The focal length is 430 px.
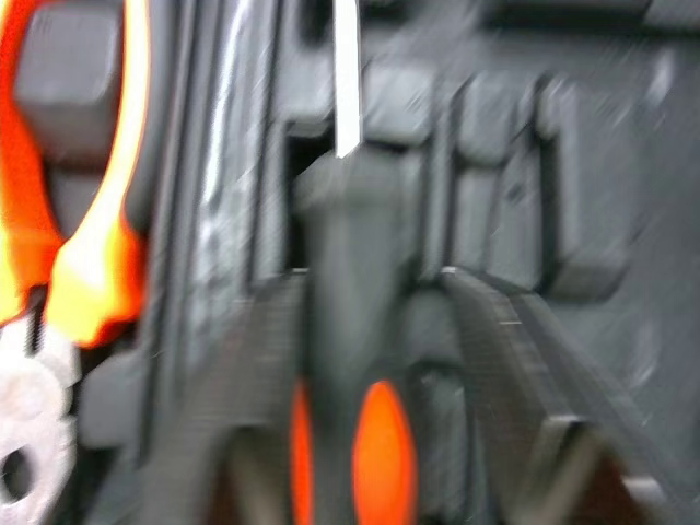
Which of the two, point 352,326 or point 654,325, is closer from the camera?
point 352,326

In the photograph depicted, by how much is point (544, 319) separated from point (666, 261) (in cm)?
6.7

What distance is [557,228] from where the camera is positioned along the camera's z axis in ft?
0.34

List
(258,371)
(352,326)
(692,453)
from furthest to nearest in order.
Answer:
1. (692,453)
2. (352,326)
3. (258,371)

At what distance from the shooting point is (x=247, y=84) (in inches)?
3.90

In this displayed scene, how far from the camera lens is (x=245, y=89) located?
9.9 cm

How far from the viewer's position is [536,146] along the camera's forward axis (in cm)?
10.9

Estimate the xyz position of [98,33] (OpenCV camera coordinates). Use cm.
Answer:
(-6.0, -5.5, 10.2)

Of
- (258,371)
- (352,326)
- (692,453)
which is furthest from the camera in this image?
(692,453)

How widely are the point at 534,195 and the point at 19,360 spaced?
0.13 metres

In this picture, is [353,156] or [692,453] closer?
[353,156]

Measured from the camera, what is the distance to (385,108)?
0.11m

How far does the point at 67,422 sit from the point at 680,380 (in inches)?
5.97

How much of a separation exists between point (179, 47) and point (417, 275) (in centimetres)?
7.6

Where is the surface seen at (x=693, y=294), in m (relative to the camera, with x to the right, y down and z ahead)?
(0.089, 0.009, 0.110)

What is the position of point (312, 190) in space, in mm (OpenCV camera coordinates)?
(-8, -14, 88)

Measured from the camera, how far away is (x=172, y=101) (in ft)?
0.33

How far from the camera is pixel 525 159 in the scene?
0.11m

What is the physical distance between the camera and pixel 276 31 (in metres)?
0.10

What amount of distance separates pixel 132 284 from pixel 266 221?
0.04 m

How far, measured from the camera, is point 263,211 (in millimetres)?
99
